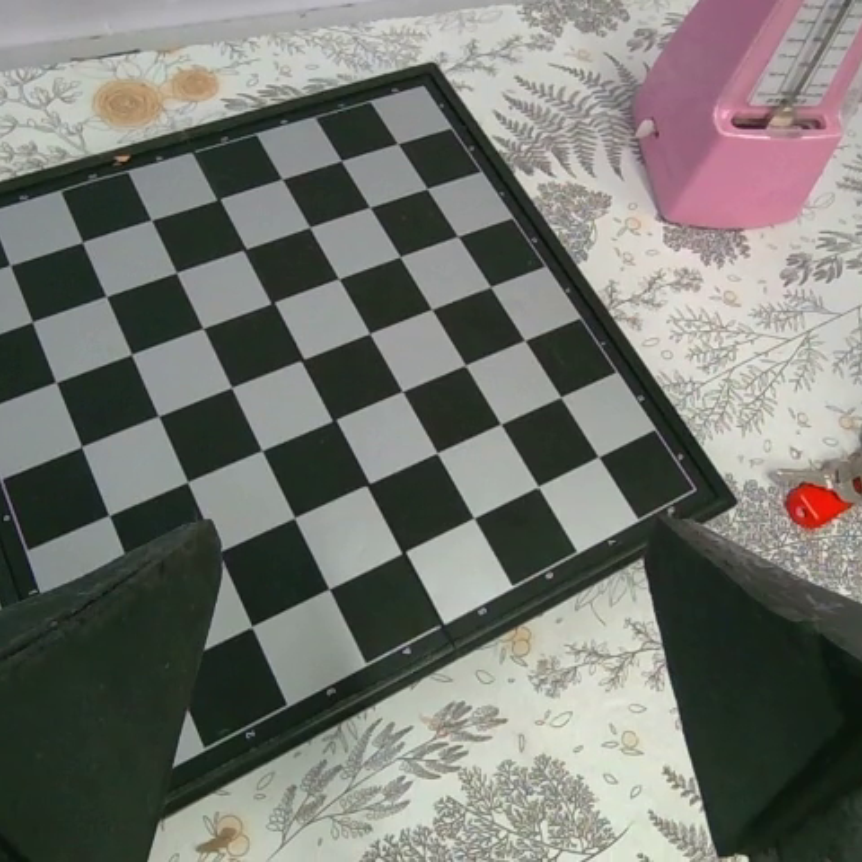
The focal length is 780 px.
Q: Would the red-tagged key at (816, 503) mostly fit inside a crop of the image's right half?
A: yes
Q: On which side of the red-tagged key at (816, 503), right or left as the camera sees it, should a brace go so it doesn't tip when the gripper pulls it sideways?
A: left
